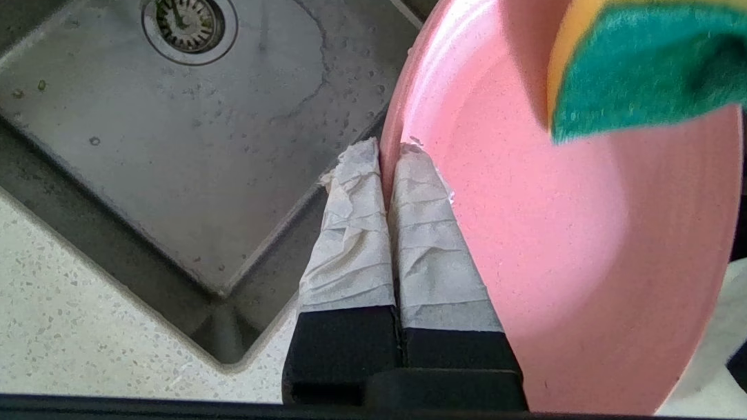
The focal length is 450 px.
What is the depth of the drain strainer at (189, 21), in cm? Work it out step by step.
Actual size ≈ 11.8 cm
Opposite edges: (142, 21), (236, 21)
Size in pixels = 236 - 142 = 94 px
Distance = focal length · actual size / size in pixels = 450 · 11.8 / 94 = 56.5 cm
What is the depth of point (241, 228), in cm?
56.4
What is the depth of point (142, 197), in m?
0.541
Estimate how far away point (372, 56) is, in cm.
63.5
